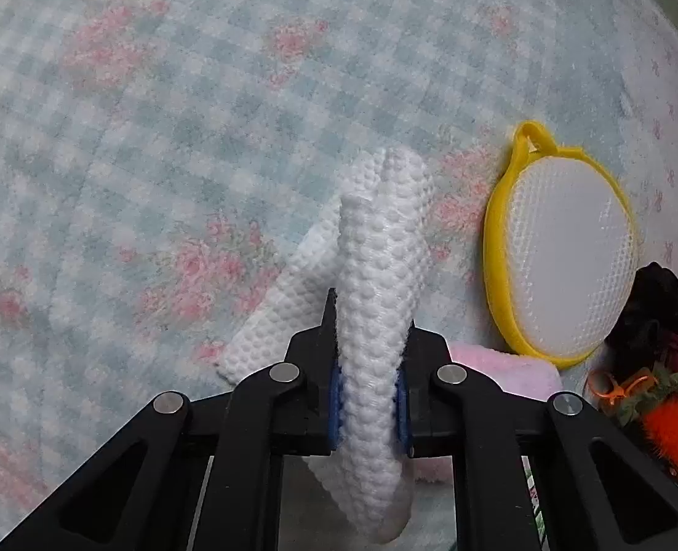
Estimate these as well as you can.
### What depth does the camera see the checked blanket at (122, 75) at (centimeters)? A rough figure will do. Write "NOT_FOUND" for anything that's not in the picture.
Approximately 11 cm.

